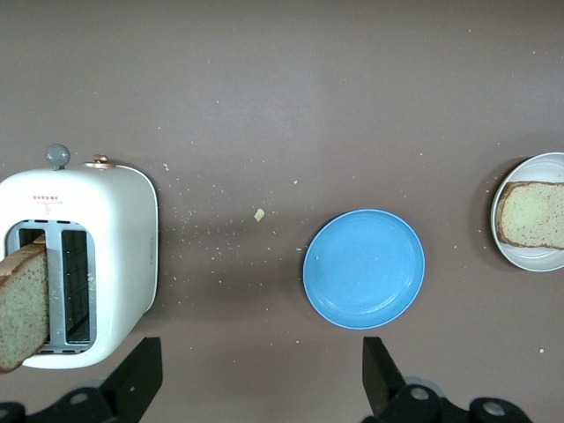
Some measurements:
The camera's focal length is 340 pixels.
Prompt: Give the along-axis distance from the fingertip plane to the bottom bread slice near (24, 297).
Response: 164 mm

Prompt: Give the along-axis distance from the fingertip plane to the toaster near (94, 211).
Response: 193 mm

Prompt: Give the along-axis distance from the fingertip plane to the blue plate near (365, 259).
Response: 390 mm

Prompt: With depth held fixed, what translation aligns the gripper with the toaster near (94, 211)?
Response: left by 188 mm and up by 49 mm

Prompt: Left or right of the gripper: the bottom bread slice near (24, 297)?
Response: left

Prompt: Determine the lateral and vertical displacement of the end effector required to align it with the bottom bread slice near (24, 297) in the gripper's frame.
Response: left by 245 mm and down by 33 mm

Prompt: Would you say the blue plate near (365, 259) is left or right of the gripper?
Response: right

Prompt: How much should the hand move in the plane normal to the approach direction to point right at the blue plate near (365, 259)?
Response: right by 140 mm and down by 45 mm

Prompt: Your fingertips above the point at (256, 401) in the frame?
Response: yes

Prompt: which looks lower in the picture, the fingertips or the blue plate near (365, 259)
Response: the fingertips

